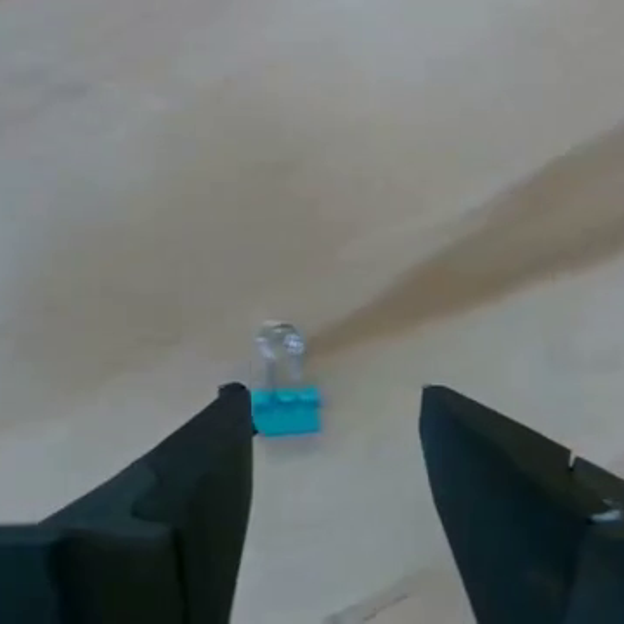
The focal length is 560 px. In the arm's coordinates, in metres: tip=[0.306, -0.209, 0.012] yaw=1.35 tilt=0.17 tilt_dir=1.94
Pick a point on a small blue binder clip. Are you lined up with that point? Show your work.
Small blue binder clip: at (286, 399)
Going straight down, the gripper lands at: (321, 365)
Gap right in the image ≈ -0.009 m
Gap up in the image ≈ -0.006 m
Image right, in the arm's axes = (cos(yaw), sin(yaw)) = (cos(1.35), sin(1.35)) = (0.219, 0.976)
Image up, in the arm's axes = (-sin(yaw), cos(yaw)) = (-0.976, 0.219)
Move = gap right * image right + gap up * image up = -0.009 * (0.219, 0.976) + (-0.006) * (-0.976, 0.219) = (0.004, -0.010) m
Goal = tip + move = (0.306, -0.209) + (0.004, -0.010) = (0.310, -0.219) m
Distance to move = sqrt(0.004^2 + (-0.010)^2) = 0.011 m
Lined up (within 0.02 m)? 0.011 < 0.02, so yes
